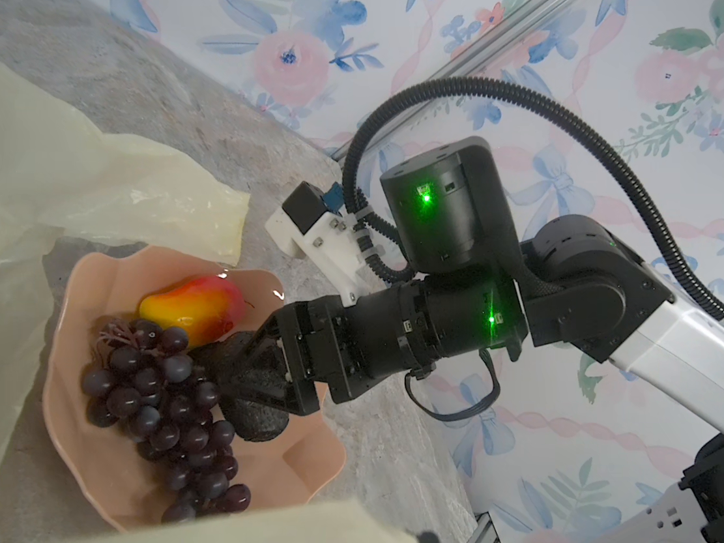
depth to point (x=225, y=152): 24 inches
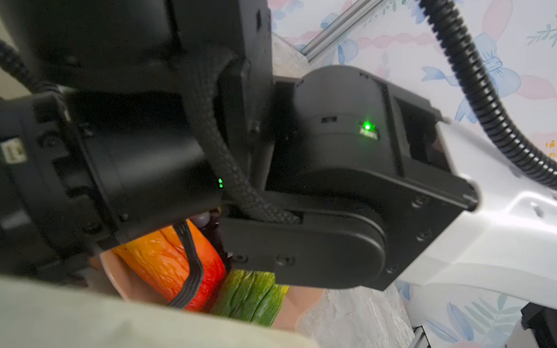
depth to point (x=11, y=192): 4 inches
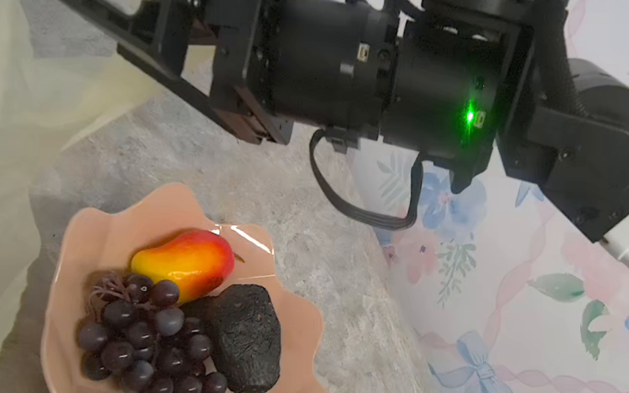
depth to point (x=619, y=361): 24 inches
